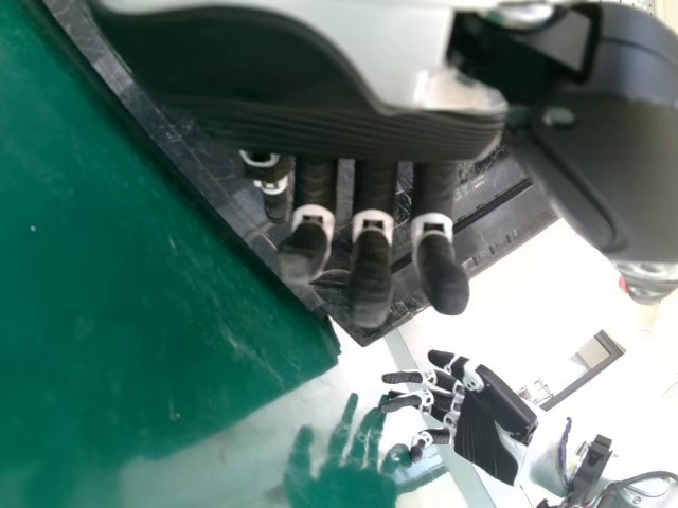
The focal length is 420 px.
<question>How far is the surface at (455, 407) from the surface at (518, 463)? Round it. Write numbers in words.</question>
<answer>Three inches.</answer>
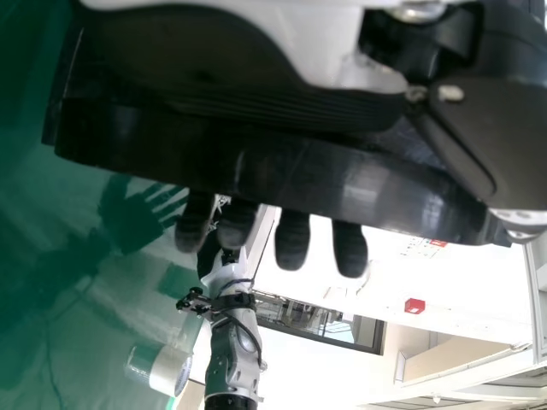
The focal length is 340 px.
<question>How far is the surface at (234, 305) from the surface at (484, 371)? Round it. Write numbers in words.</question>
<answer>Sixty-seven inches.</answer>
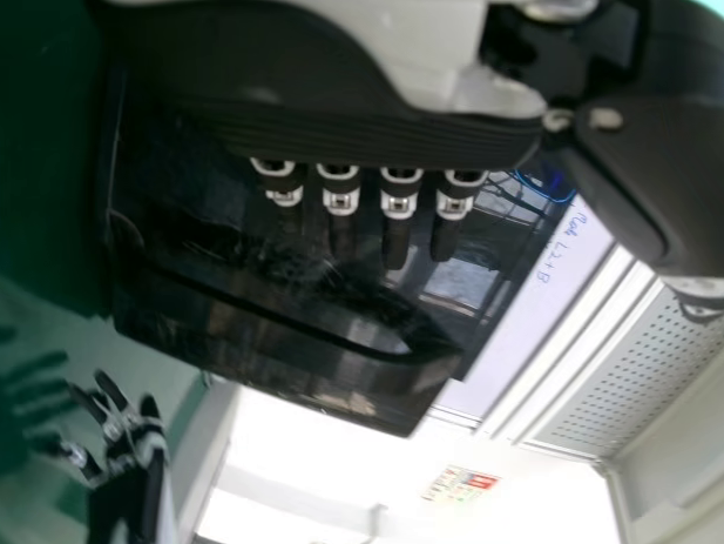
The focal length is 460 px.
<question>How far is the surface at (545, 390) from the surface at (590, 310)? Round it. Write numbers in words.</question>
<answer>Six inches.</answer>
